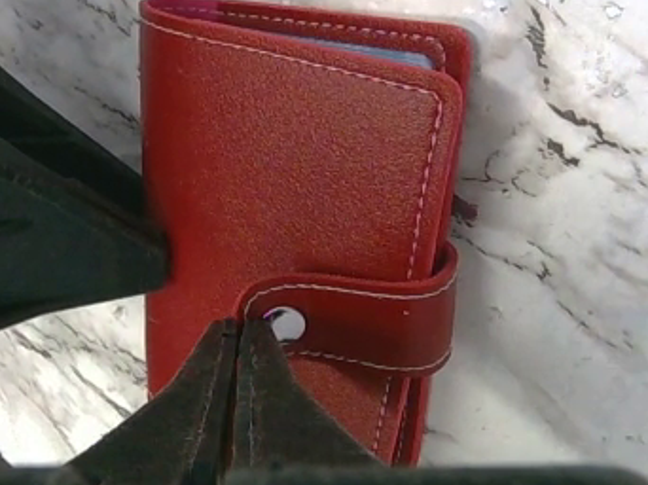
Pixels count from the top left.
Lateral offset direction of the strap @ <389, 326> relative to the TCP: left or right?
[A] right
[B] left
A

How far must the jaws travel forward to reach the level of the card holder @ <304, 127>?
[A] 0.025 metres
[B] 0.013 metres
A

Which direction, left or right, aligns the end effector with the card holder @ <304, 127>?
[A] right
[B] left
A

